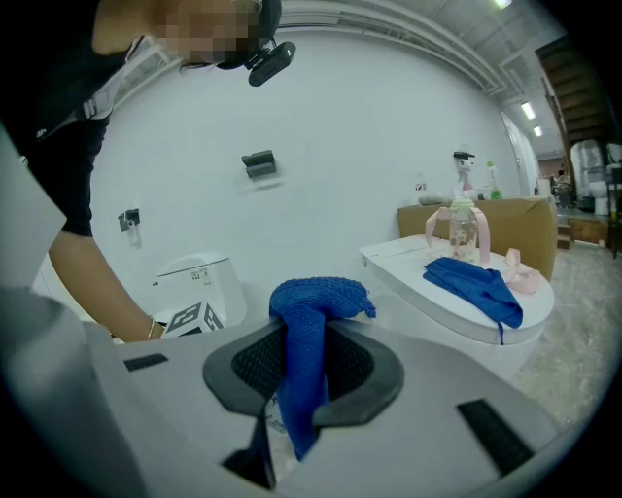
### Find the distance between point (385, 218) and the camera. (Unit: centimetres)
Somewhere near 89.3cm.

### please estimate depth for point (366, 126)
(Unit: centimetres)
Looks like 80.5cm.

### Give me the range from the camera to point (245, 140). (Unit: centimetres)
Approximately 76.2cm.

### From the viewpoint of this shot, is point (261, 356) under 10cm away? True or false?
True.

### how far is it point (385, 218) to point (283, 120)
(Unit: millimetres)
Around 921mm.

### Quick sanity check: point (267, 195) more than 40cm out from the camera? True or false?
True.

